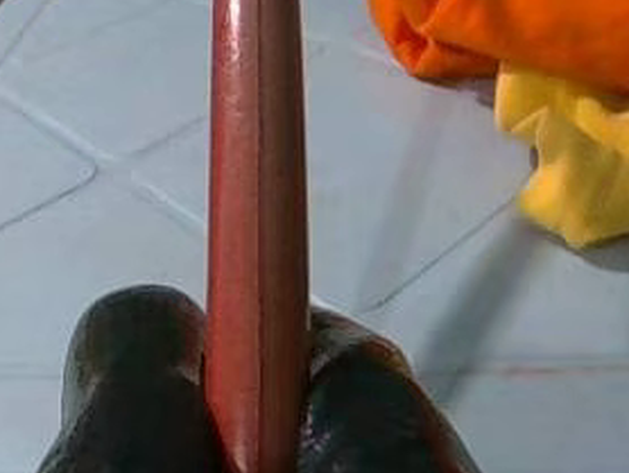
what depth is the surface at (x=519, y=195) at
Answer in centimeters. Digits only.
23.9
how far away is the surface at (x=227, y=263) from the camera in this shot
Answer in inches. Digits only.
3.1
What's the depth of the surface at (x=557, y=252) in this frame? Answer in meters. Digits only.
0.233
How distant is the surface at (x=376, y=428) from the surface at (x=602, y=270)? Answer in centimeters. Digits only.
17.1
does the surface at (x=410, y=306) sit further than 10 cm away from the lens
yes
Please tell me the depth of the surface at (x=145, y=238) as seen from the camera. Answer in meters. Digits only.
0.250
